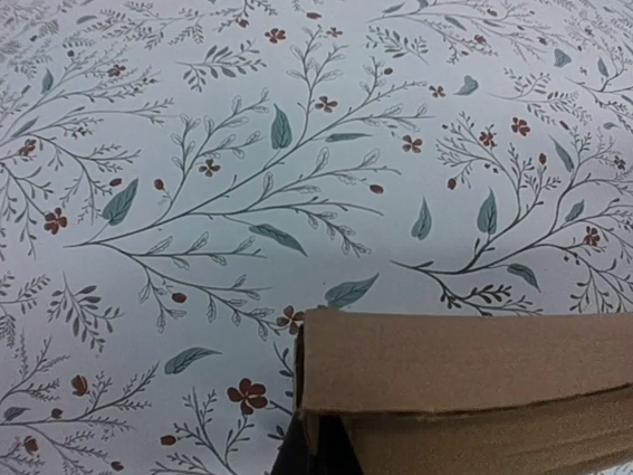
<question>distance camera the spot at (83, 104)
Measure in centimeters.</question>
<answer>23.7</answer>
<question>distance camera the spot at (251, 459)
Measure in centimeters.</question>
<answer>6.8</answer>
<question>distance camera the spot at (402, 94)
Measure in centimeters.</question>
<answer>24.9</answer>
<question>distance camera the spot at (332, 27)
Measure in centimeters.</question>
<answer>27.0</answer>
